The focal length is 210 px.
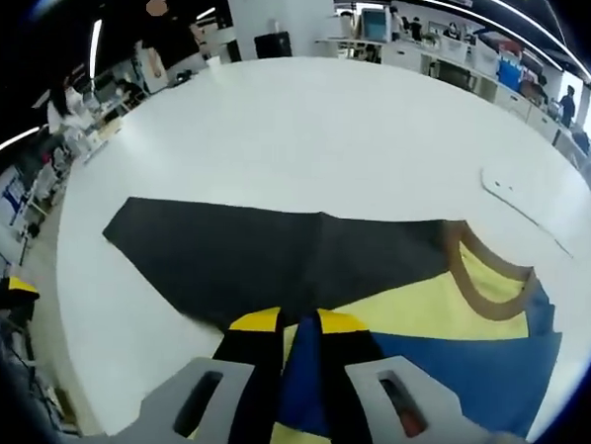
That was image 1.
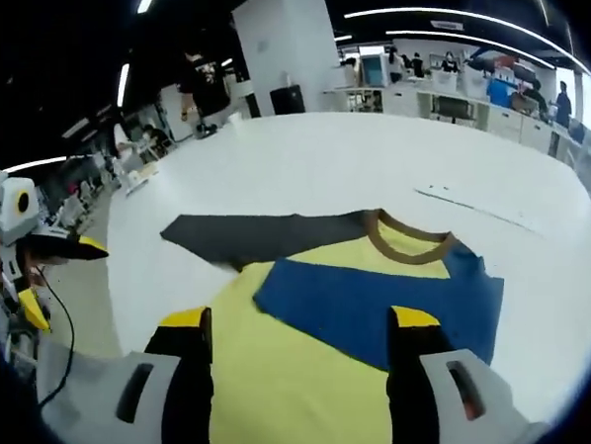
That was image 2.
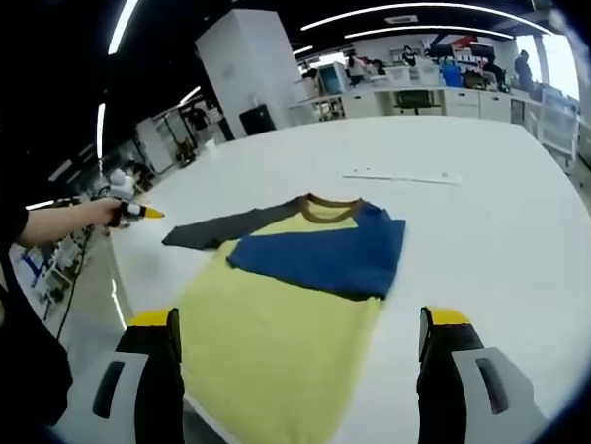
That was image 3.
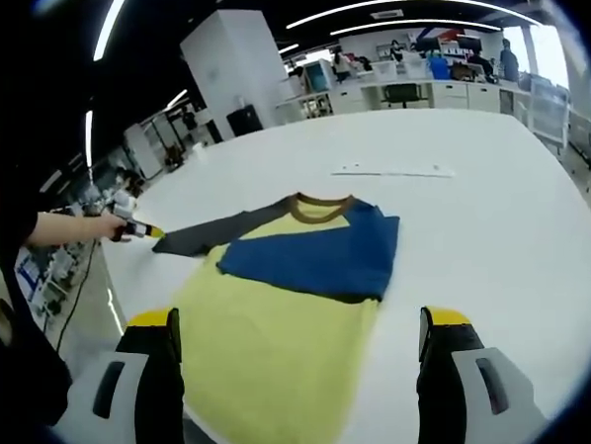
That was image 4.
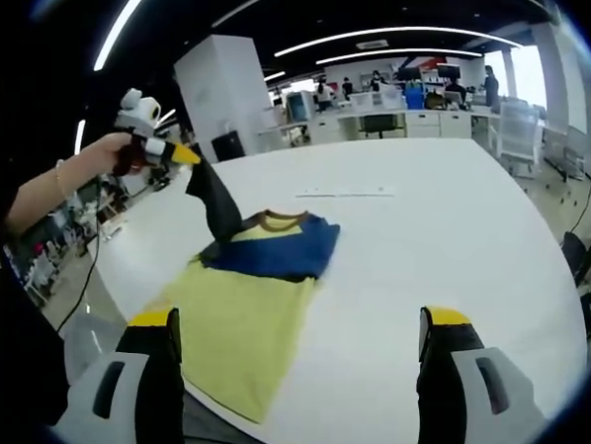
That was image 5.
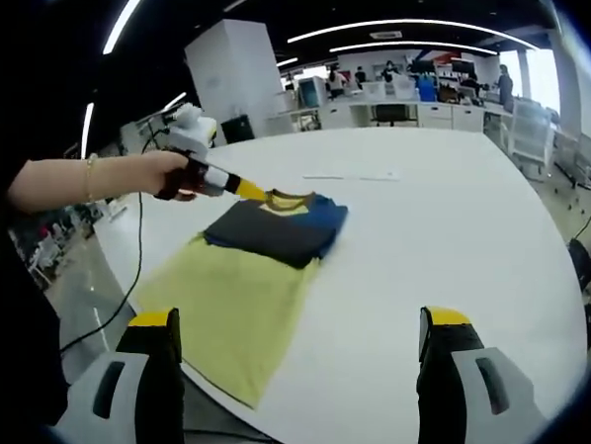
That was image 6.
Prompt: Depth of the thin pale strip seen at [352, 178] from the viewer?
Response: I'd say 55.2cm.

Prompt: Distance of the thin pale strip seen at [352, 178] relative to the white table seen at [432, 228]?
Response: 28.1cm

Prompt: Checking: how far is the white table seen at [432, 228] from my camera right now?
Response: The camera is 32.2cm from the white table seen at [432, 228].

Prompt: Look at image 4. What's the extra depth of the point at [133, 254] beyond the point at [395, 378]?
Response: Just about 44.8cm.

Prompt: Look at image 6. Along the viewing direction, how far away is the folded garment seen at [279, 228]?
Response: Somewhere near 43.4cm.

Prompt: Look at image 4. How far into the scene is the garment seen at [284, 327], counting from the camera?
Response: About 24.7cm.

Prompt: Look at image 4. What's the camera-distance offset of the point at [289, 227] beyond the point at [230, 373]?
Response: The point at [289, 227] sits 18.7cm further back.

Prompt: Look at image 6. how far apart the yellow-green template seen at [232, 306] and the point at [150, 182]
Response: That's roughly 22.6cm.

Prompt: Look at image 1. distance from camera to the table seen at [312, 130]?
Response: Roughly 30.6cm.

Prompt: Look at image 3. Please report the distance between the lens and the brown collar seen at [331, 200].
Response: Looks like 45.5cm.

